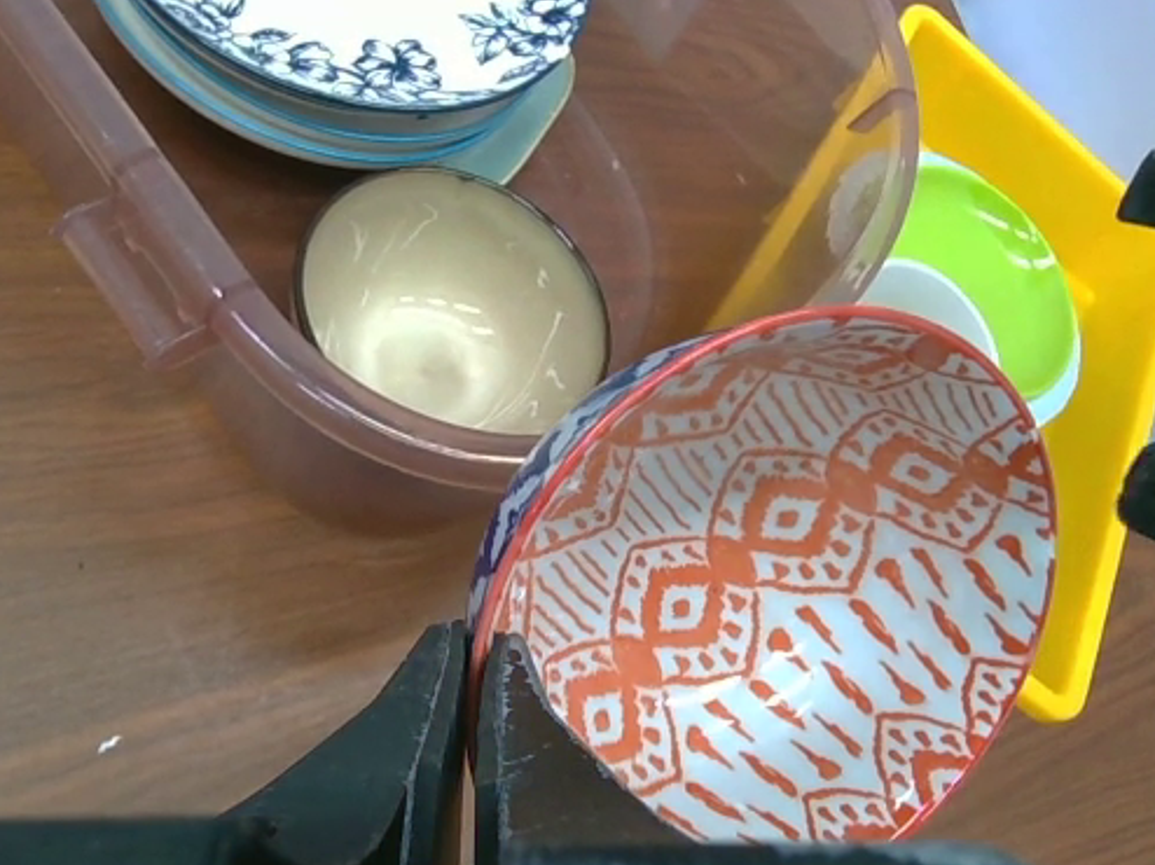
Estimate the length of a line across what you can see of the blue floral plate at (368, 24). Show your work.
True size ~ 16.7 cm
Edges: (181, 26), (581, 26)
Apparent size = 581 - 181 = 400 px
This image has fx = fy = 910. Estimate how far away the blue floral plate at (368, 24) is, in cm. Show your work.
Distance from the camera = focal length * true size / apparent size = 910 * 16.7 / 400 = 38.0 cm
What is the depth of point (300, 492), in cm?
37.8
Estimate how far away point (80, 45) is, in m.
0.230
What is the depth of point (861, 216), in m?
0.340
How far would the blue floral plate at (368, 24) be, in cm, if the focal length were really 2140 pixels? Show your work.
Distance from the camera = focal length * true size / apparent size = 2140 * 16.7 / 400 = 89.3 cm
